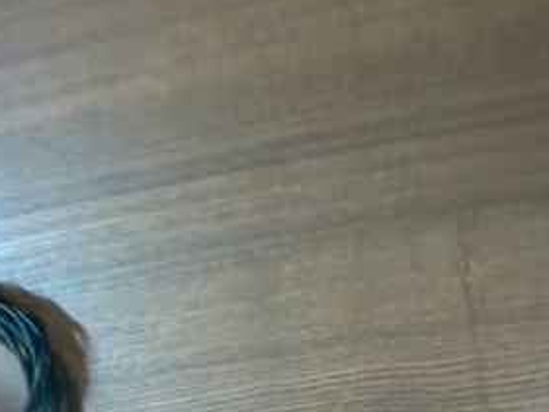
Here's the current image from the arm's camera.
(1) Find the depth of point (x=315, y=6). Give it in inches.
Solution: 14.0 in
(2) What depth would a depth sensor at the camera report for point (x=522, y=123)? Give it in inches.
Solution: 12.9 in
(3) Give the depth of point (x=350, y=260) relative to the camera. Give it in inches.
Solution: 13.2 in
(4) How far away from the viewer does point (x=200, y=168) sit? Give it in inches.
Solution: 14.0 in
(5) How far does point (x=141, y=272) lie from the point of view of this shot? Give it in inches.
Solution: 13.9 in
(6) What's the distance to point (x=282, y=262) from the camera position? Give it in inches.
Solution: 13.4 in
